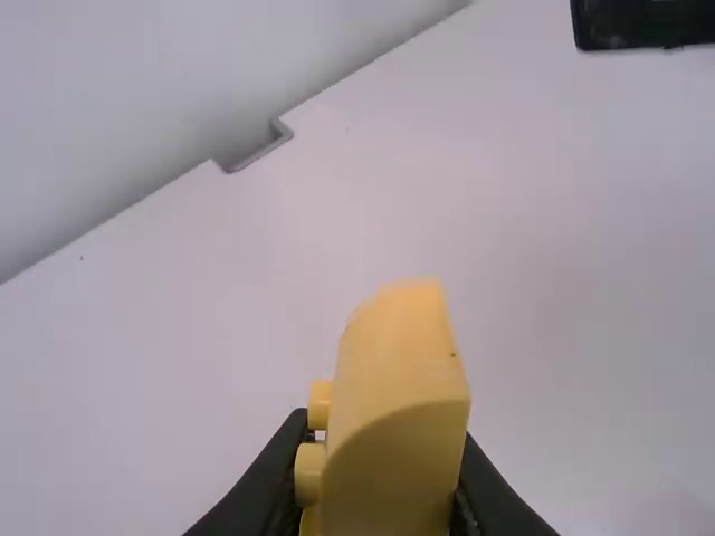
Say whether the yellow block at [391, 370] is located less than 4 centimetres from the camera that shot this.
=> no
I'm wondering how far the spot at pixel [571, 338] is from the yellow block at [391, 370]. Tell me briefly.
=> I get 21.7 centimetres.
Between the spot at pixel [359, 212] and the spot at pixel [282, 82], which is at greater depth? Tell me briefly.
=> The spot at pixel [282, 82].
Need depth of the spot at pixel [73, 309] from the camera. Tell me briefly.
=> It's 30.2 centimetres away.
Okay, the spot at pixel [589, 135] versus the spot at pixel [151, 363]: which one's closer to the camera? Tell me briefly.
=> The spot at pixel [151, 363].
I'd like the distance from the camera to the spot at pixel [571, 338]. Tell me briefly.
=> Close to 24.9 centimetres.
